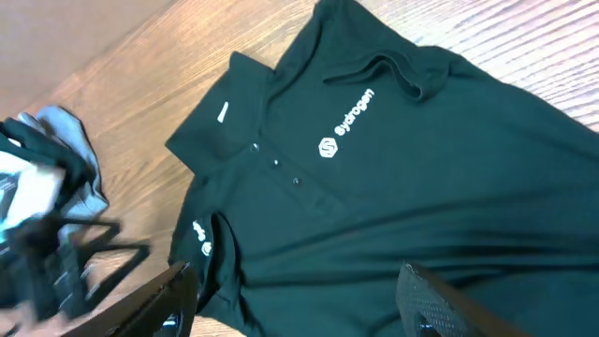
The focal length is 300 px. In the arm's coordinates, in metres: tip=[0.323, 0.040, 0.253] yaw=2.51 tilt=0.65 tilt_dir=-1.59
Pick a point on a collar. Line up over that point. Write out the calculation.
Collar: pixel (239, 97)
Where the gripper would land: (394, 219)
Gap right in the image: about -0.210 m
Gap up in the image: about 0.166 m
Image right, in the arm's axes = (cos(yaw), sin(yaw)) = (cos(2.51), sin(2.51)) = (-0.807, 0.590)
Image up, in the arm's axes = (-sin(yaw), cos(yaw)) = (-0.590, -0.807)
Move = gap right * image right + gap up * image up = -0.210 * (-0.807, 0.590) + 0.166 * (-0.590, -0.807) = (0.072, -0.258) m
New position = tip + move = (0.323, 0.040) + (0.072, -0.258) = (0.395, -0.218) m
Distance to move = sqrt(0.072^2 + (-0.258)^2) = 0.268 m
Lined up to begin with (within 0.02 m)? 0.268 >= 0.02, so no
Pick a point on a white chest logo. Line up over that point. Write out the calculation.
White chest logo: pixel (346, 123)
Where the gripper would land: (394, 219)
Gap right in the image: about -0.052 m
Gap up in the image: about 0.113 m
Image right, in the arm's axes = (cos(yaw), sin(yaw)) = (cos(2.51), sin(2.51)) = (-0.807, 0.590)
Image up, in the arm's axes = (-sin(yaw), cos(yaw)) = (-0.590, -0.807)
Move = gap right * image right + gap up * image up = -0.052 * (-0.807, 0.590) + 0.113 * (-0.590, -0.807) = (-0.025, -0.122) m
New position = tip + move = (0.323, 0.040) + (-0.025, -0.122) = (0.298, -0.082) m
Distance to move = sqrt((-0.025)^2 + (-0.122)^2) = 0.125 m
Lined up to begin with (within 0.02 m)? 0.125 >= 0.02, so no
